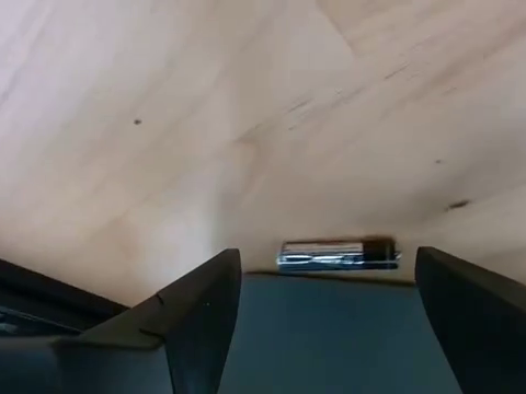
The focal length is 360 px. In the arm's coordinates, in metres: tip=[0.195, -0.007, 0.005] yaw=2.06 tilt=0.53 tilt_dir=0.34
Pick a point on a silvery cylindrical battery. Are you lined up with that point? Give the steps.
Silvery cylindrical battery: at (372, 253)
Going straight down, the gripper lands at: (328, 217)
Error right in the image ≈ 0.016 m
Error up in the image ≈ -0.014 m
Image right, in the arm's axes = (cos(yaw), sin(yaw)) = (cos(2.06), sin(2.06)) = (-0.470, 0.883)
Image up, in the arm's axes = (-sin(yaw), cos(yaw)) = (-0.883, -0.470)
Move = error right × image right + error up × image up = 0.016 × (-0.470, 0.883) + (-0.014) × (-0.883, -0.470) = (0.005, 0.021) m
Target = tip + move = (0.195, -0.007) + (0.005, 0.021) = (0.200, 0.014) m
Length of the move = √(0.005² + 0.021²) = 0.022 m
Lined up (within 0.02 m)? 0.022 ≥ 0.02, so no
